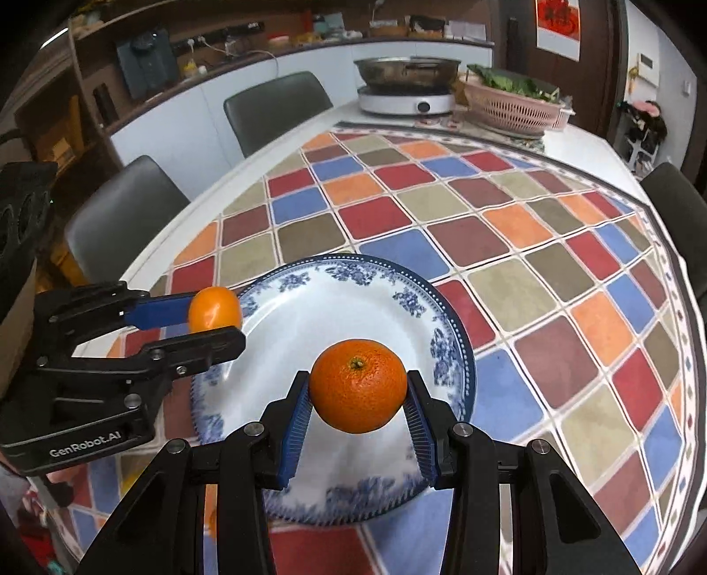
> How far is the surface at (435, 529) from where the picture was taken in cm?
12.3 centimetres
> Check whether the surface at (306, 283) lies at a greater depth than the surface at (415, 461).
Yes
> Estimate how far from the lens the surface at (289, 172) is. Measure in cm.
40.2 centimetres
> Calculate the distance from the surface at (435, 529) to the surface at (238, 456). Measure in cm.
14.3 centimetres
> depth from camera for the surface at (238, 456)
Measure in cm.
6.1 centimetres
